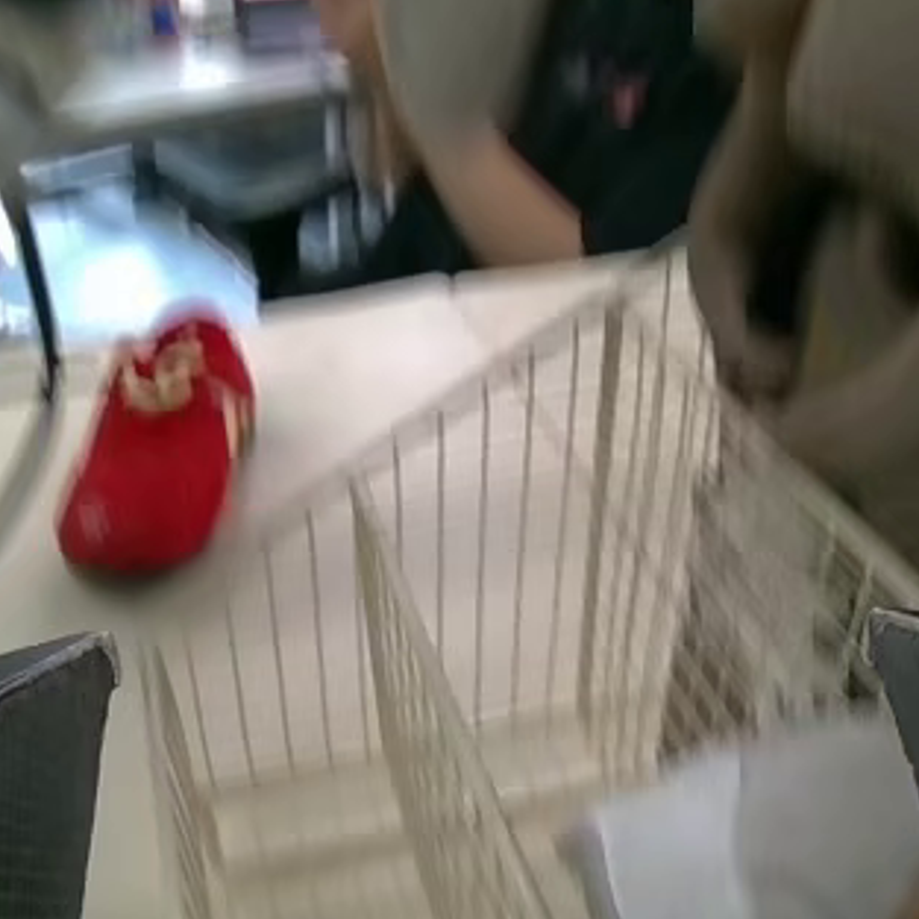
[request] narrower than 4 inches, the red shoe near <142, 509>? Return a boolean.
[reply] true
[request] nearer the camera? the red shoe near <142, 509> or the basket
[reply] the basket
